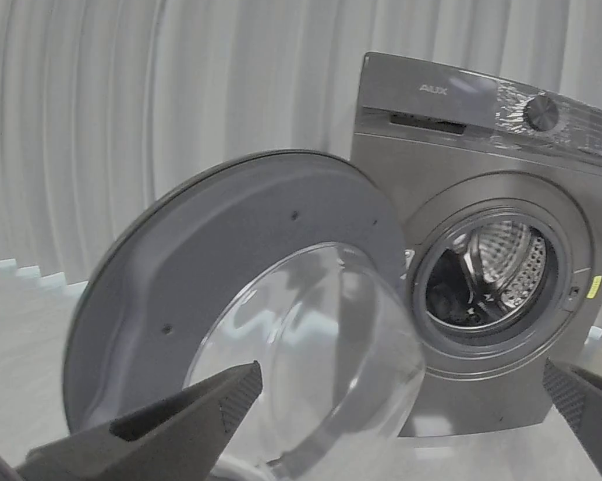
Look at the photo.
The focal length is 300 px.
Figure out whether point [399, 334] or point [344, 195] is nearer the camera.
point [344, 195]
how far away is point [198, 309] from the camera in this shot
(in centimeters)
21.9
Please verify whether the lens is less than 200 cm from point [140, 171]. Yes or no?
yes
